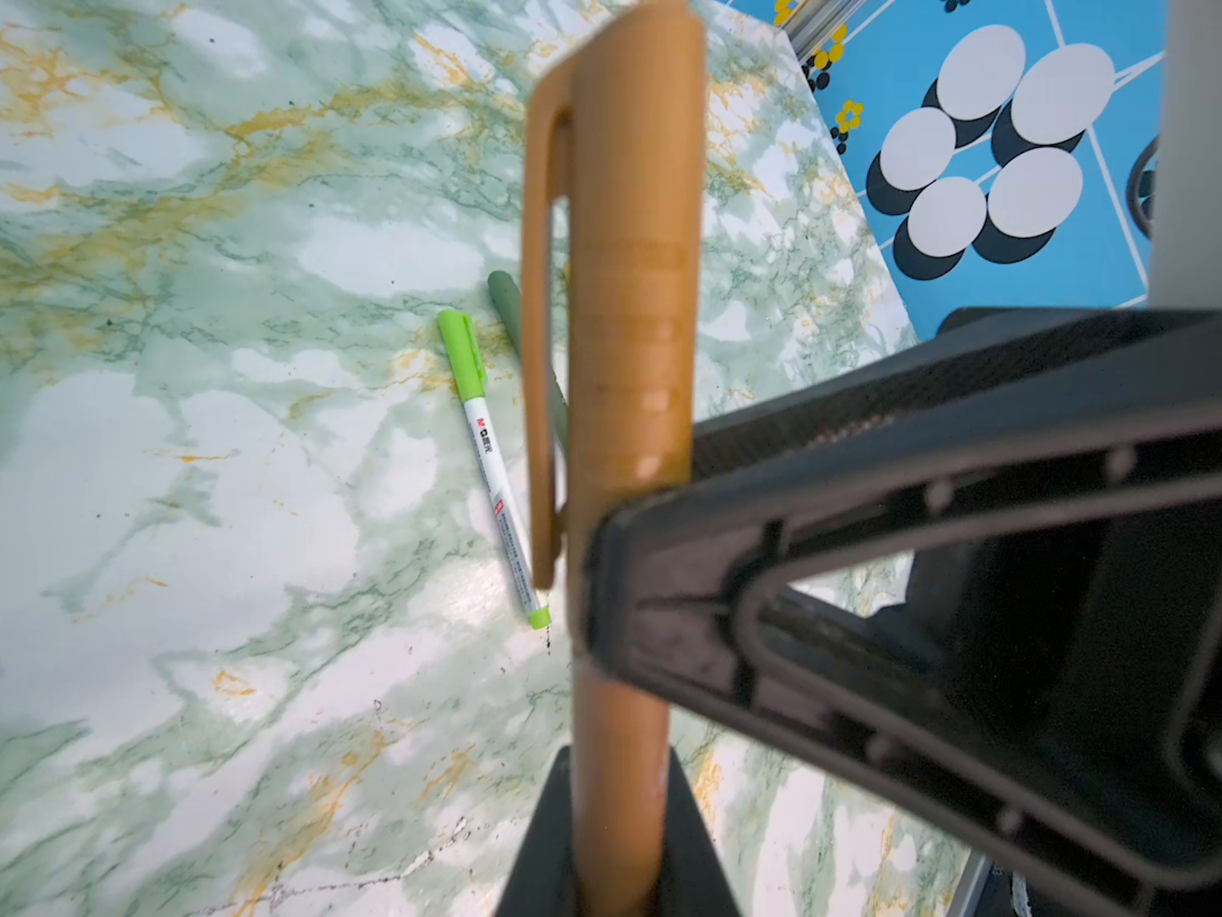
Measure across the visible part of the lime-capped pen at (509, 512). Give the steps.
Real size ~ 13.9 cm
Edge pixels: (451, 310), (543, 627)
Apparent size = sqrt((543 - 451)**2 + (627 - 310)**2) = 330 px
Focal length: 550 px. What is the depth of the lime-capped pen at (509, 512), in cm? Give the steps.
Distance = focal length * real size / apparent size = 550 * 13.9 / 330 = 23.2 cm
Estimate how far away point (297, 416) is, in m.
0.210
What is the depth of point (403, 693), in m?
0.205
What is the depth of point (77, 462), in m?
0.170
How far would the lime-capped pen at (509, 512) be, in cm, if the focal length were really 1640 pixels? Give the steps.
Distance = focal length * real size / apparent size = 1640 * 13.9 / 330 = 69.1 cm
